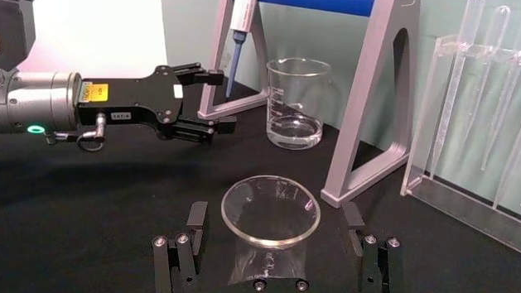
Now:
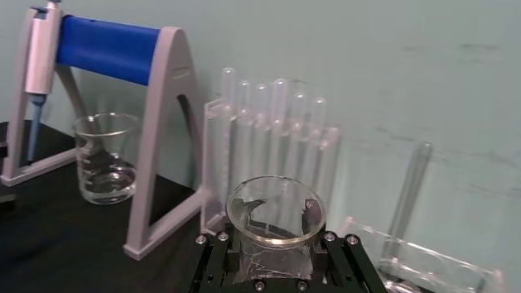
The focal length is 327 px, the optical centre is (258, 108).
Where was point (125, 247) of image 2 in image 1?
[323, 191]
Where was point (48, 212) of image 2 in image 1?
[241, 148]
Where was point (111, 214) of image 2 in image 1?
[298, 158]
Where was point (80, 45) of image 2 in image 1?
out of view
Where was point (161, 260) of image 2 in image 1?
[362, 212]
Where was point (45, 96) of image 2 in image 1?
[245, 34]
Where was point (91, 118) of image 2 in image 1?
[281, 61]
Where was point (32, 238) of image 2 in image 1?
[233, 168]
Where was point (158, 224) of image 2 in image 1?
[354, 175]
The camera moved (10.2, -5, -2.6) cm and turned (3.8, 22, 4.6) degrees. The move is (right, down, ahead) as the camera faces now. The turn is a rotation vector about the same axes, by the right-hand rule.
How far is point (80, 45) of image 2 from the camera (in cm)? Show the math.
In image 1: out of view, so can't triangulate
Depth by eye ≈ 44.4 cm
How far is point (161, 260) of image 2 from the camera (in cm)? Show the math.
In image 1: (362, 212)
Lens distortion: small
Corrected for the turn = (362, 212) rotated by (-3.8, -22, -4.6) degrees = (243, 227)
Parallax in x = 243 − 161 = 82 px
Pixels from centre = 243 − 258 = -15 px
Depth = (focal length × move right − pixels from centre × move ahead) / parallax = (327 × 10.2 − (-15) × (-2.6)) / 82 = (3335.4 − 39) / 82 = 3296.4 / 82 = 40.2 cm
